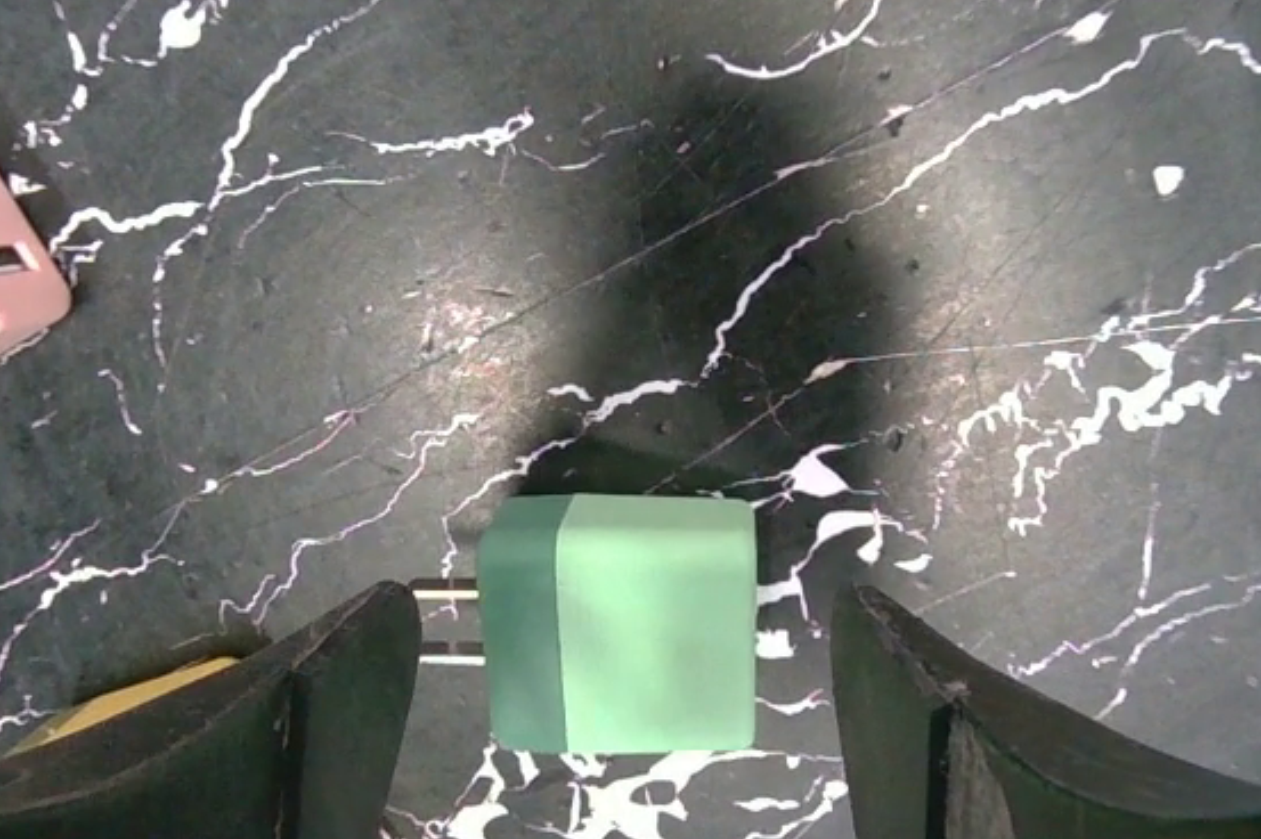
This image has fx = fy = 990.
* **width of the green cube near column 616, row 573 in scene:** 2 inches
